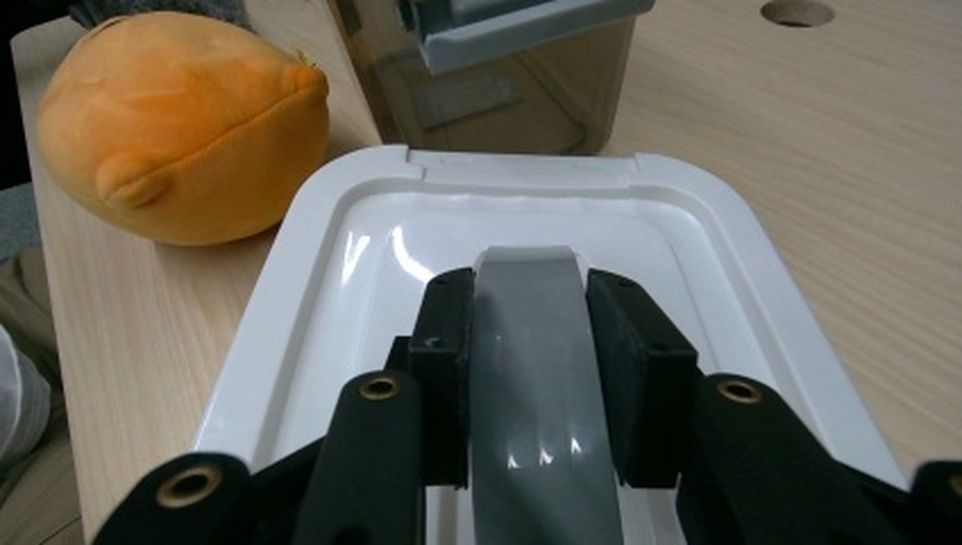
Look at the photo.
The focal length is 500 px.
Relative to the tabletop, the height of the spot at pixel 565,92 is 0.05 metres.
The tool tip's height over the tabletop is 0.09 metres.
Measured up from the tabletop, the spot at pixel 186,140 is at 0.08 metres.
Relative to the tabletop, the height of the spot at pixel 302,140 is 0.05 metres.
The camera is 0.19 metres above the tabletop.
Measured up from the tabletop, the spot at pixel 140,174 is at 0.08 metres.
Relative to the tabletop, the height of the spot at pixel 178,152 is 0.08 metres.
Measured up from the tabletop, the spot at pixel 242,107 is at 0.08 metres.
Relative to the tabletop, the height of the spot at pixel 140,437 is 0.00 metres.
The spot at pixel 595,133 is 0.02 metres above the tabletop.
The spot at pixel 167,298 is 0.00 metres above the tabletop.
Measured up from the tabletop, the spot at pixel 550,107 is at 0.05 metres.
